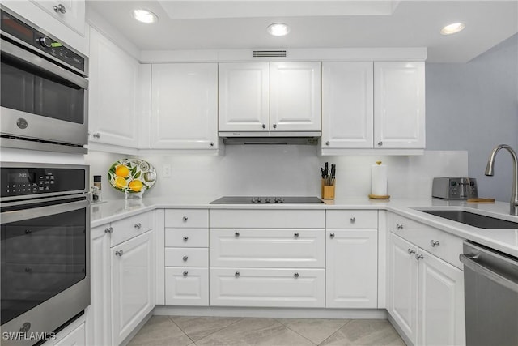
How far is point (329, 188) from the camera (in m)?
2.508
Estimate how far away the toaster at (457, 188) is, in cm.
236.5
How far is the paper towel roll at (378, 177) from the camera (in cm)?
252.0
